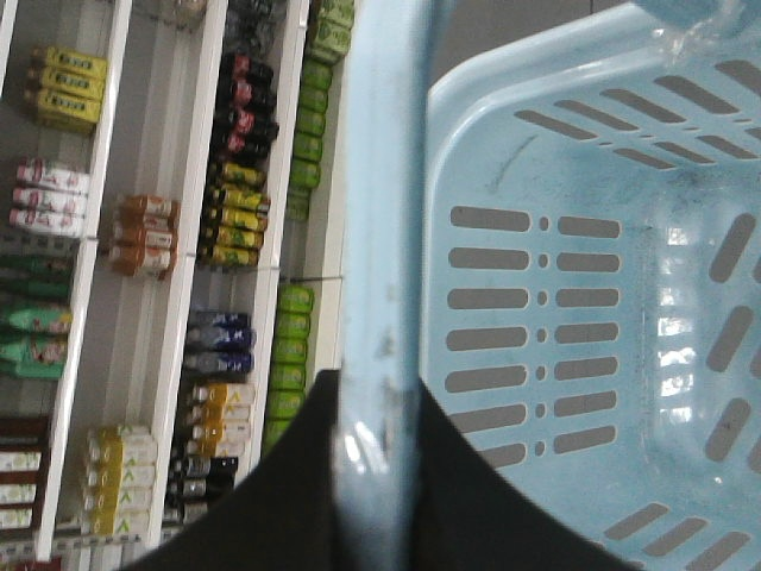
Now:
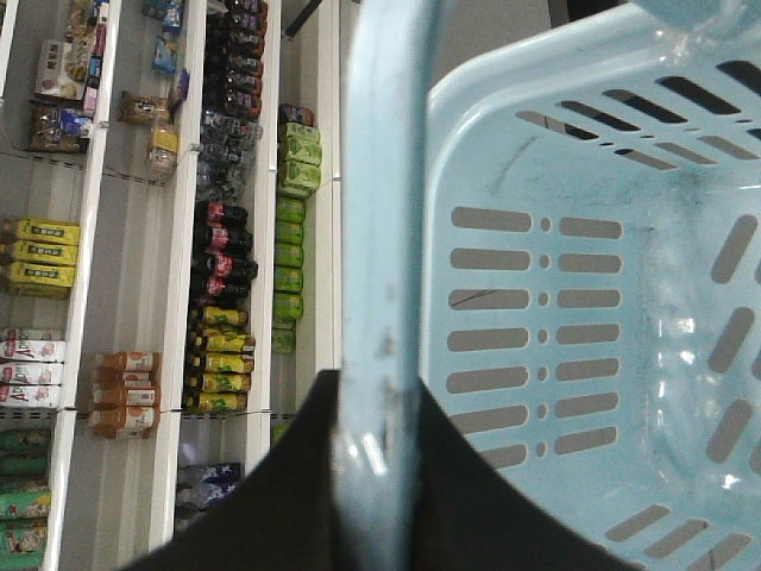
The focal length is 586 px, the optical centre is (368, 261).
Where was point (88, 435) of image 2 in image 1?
[107, 270]
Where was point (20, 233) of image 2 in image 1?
[49, 61]
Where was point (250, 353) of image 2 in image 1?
[265, 213]
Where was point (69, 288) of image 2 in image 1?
[94, 125]
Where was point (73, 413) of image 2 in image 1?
[94, 244]
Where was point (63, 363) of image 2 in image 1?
[87, 195]
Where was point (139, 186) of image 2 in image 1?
[167, 30]
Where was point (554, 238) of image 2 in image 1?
moved
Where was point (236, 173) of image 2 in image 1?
[265, 28]
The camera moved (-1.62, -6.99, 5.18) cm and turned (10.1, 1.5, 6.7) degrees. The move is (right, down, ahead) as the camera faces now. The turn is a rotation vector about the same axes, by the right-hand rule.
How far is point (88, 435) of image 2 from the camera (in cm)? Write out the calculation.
Same point in image 1: (107, 270)
Lens distortion: small
With the camera's turn undone = (107, 270) rotated by (-10.1, -1.5, -6.7) degrees = (91, 408)
Disparity in y = 408 - 435 = -27 px
Pixels from centre = 408 - 261 = 147 px
Depth = (focal length * move down - pixels from centre * move ahead) / disparity = (586 * (-6.99) - 147 * 5.18) / (-27) = (-4096.14 - 761.46) / (-27) = -4857.6 / (-27) = 179.9 cm
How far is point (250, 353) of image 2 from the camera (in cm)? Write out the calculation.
Same point in image 1: (265, 213)
Lens distortion: small
With the camera's turn undone = (265, 213) rotated by (-10.1, -1.5, -6.7) degrees = (250, 330)
Disparity in y = 330 - 353 = -23 px
Pixels from centre = 330 - 261 = 69 px
Depth = (focal length * move down - pixels from centre * move ahead) / disparity = (586 * (-6.99) - 69 * 5.18) / (-23) = (-4096.14 - 357.42) / (-23) = -4453.56 / (-23) = 193.6 cm
